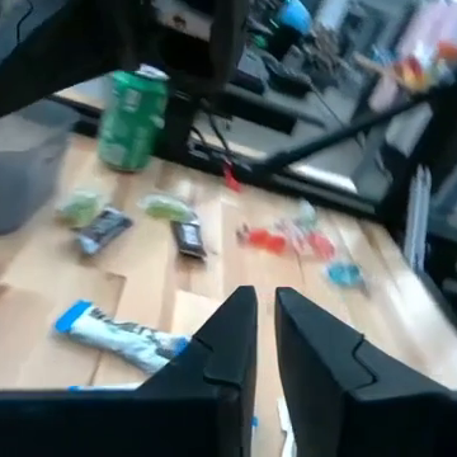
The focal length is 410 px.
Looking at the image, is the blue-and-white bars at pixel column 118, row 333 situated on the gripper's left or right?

left

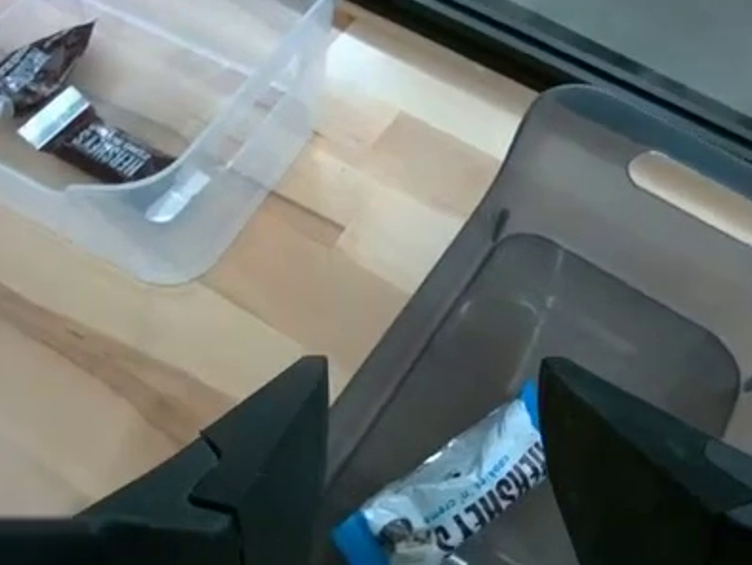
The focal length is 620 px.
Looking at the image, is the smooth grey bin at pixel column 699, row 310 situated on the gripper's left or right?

right

